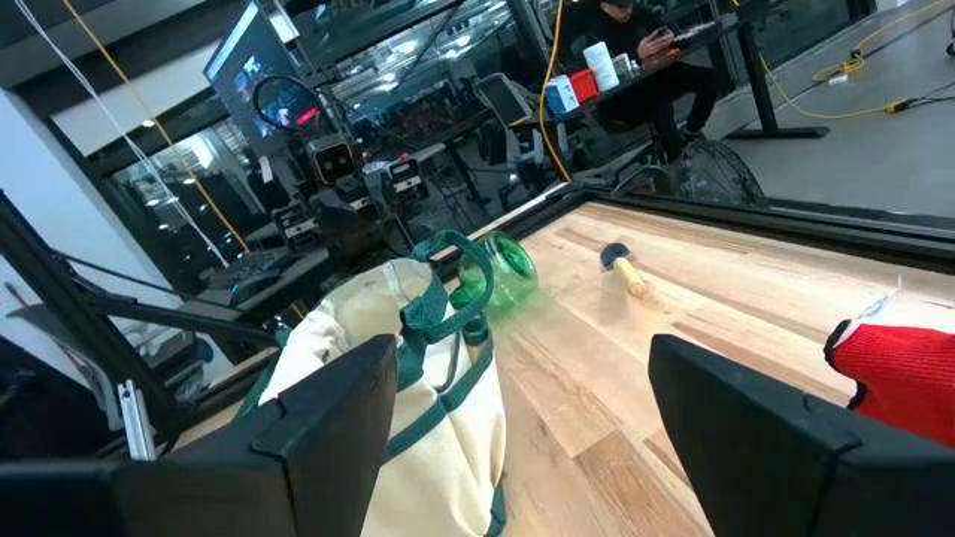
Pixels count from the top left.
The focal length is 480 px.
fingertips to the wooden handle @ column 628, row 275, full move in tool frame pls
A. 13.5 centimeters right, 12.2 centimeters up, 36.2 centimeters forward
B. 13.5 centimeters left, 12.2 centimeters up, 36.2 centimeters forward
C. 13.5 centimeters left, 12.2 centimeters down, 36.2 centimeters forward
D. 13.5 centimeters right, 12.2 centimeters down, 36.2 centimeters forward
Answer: D
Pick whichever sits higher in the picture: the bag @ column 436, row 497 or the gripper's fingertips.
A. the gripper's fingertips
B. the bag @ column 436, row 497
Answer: A
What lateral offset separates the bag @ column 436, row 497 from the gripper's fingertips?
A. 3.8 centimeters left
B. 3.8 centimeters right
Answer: A
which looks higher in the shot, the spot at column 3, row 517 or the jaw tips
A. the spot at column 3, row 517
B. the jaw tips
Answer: B
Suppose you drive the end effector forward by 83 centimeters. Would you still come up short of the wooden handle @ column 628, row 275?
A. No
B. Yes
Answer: A
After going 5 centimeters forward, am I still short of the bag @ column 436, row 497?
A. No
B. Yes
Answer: B
